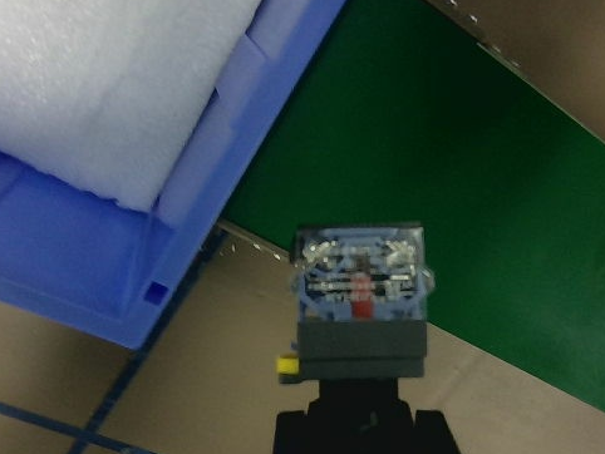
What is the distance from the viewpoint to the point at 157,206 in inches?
13.06

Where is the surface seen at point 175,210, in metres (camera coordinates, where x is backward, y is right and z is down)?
(-0.270, -0.059, -0.008)

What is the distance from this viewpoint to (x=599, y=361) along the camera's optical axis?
1.336 ft

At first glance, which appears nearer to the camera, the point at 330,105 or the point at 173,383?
the point at 330,105

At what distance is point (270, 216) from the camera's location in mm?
319

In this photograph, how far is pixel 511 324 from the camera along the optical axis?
380 mm

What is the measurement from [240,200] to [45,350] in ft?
0.66

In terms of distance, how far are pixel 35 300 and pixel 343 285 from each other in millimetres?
158

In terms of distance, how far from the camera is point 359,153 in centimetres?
31.6

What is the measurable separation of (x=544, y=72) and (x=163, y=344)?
32.6 cm

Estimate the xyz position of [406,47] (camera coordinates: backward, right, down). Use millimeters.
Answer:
(-298, 53, -92)

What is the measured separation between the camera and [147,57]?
31.3 centimetres

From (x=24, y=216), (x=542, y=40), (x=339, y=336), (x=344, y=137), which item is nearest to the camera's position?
(x=339, y=336)

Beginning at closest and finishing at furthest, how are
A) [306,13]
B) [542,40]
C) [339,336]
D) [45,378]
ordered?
[339,336] < [306,13] < [542,40] < [45,378]

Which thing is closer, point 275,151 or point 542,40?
point 275,151

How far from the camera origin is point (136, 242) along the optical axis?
0.32 meters

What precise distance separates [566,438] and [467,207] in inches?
12.81

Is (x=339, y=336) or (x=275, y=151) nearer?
(x=339, y=336)

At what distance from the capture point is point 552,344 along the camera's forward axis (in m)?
0.39

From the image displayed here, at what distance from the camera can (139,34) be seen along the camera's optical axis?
1.012 ft

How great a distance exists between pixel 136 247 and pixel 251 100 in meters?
0.13

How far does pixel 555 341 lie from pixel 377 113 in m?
0.21

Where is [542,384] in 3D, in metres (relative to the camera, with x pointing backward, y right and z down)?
(-0.506, 0.212, 0.139)
